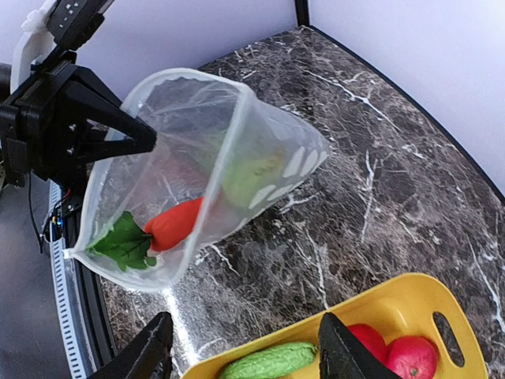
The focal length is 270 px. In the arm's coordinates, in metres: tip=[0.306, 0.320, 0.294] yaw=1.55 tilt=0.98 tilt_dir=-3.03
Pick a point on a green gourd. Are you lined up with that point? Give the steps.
Green gourd: pixel (274, 362)
Where the gripper would land if lowered straight down: (279, 329)
Gap right in the picture ≈ -0.013 m
Gap up in the picture ≈ -0.041 m
Picture right, in the arm's axes = (cos(yaw), sin(yaw)) = (cos(1.55), sin(1.55)) = (0.021, 1.000)
Picture up, in the arm's axes = (-sin(yaw), cos(yaw)) = (-1.000, 0.021)
Move = gap right * picture right + gap up * picture up = -0.013 * (0.021, 1.000) + (-0.041) * (-1.000, 0.021) = (0.041, -0.014) m
Goal = tip + move = (0.306, 0.320) + (0.041, -0.014) = (0.347, 0.306) m
Distance to move = sqrt(0.041^2 + (-0.014)^2) = 0.043 m
Lined up (within 0.02 m)? 0.043 >= 0.02, so no
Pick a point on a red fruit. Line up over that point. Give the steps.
Red fruit: pixel (413, 355)
Where the gripper would land if lowered straight down: (279, 329)
Gap right in the picture ≈ 0.150 m
Gap up in the picture ≈ -0.050 m
Picture right, in the arm's axes = (cos(yaw), sin(yaw)) = (cos(1.55), sin(1.55)) = (0.021, 1.000)
Picture up, in the arm's axes = (-sin(yaw), cos(yaw)) = (-1.000, 0.021)
Move = gap right * picture right + gap up * picture up = 0.150 * (0.021, 1.000) + (-0.050) * (-1.000, 0.021) = (0.053, 0.149) m
Goal = tip + move = (0.306, 0.320) + (0.053, 0.149) = (0.359, 0.469) m
Distance to move = sqrt(0.053^2 + 0.149^2) = 0.158 m
Lined up to begin with (within 0.02 m)? 0.158 >= 0.02, so no
